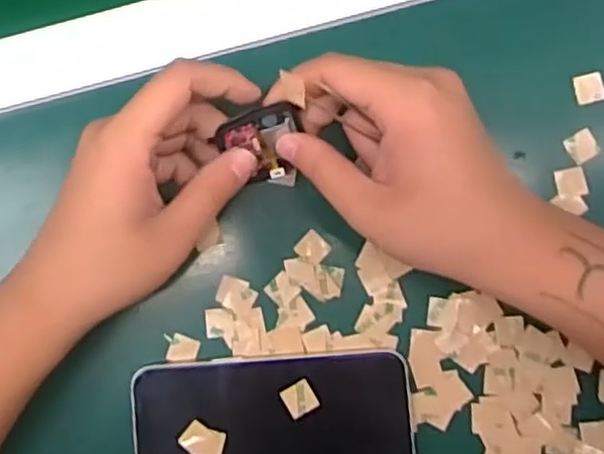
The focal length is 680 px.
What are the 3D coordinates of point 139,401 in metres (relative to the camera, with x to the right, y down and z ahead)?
(-0.087, 0.093, 0.358)

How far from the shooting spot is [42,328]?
0.29 m

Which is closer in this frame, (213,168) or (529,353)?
(213,168)

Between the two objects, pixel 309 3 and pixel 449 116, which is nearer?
pixel 449 116

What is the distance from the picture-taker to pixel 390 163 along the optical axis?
0.994ft

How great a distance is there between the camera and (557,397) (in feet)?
1.26

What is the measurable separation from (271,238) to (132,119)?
11.4cm

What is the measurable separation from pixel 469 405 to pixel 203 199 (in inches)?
7.26

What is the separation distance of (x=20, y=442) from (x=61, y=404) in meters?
0.03

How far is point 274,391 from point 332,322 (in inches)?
1.88

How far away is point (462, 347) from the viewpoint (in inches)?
14.96

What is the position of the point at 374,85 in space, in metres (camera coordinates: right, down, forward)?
(0.031, -0.061, 0.297)

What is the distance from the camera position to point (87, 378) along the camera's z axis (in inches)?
14.66

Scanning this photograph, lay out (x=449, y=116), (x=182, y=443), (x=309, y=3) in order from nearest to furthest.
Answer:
(x=449, y=116), (x=182, y=443), (x=309, y=3)

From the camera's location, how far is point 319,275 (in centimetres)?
37.5

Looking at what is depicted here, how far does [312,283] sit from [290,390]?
0.189 ft

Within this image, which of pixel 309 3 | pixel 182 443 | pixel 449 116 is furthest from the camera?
pixel 309 3

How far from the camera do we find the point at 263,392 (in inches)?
14.38

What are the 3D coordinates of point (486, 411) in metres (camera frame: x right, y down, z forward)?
(0.097, 0.098, 0.382)

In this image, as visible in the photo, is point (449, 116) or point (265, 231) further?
point (265, 231)

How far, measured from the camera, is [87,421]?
37.5 cm

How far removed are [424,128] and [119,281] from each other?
0.15m

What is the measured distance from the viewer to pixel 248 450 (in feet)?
1.19
